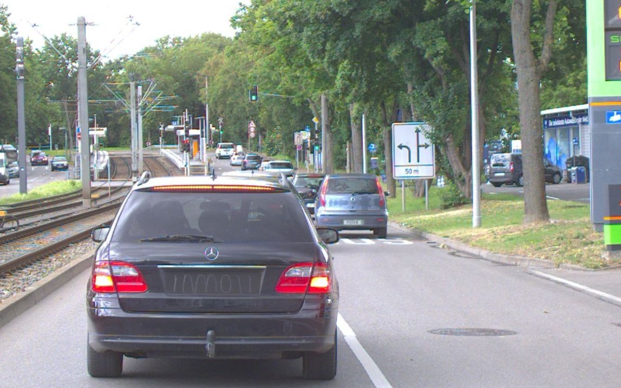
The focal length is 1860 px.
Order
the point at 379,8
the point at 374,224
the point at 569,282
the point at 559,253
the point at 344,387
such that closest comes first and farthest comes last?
the point at 344,387 < the point at 569,282 < the point at 559,253 < the point at 374,224 < the point at 379,8

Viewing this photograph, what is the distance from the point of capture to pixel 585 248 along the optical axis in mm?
29554

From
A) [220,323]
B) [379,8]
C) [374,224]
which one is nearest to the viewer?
[220,323]

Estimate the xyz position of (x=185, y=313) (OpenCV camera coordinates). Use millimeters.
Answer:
(-814, 774, 12046)

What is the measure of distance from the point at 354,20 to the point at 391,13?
3.41 meters

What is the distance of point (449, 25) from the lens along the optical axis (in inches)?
1981

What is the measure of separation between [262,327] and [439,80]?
135 ft

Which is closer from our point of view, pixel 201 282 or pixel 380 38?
pixel 201 282

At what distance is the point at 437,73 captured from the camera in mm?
52823

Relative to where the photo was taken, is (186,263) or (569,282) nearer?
(186,263)

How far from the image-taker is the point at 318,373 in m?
13.1

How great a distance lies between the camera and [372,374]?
45.5 feet

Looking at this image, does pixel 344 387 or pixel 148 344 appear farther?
pixel 344 387

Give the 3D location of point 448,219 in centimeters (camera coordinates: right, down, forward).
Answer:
(350, 66, 4738)

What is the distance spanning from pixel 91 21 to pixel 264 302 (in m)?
61.1

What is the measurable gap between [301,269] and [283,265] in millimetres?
121

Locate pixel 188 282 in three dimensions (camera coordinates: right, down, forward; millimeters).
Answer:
(-802, 582, 12195)

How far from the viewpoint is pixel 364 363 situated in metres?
14.7

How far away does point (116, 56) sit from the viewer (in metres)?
72.4

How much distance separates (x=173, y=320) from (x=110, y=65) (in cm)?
6127

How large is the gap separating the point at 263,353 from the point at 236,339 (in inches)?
8.7

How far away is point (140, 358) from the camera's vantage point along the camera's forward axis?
12.5 metres

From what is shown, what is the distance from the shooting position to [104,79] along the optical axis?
72684mm
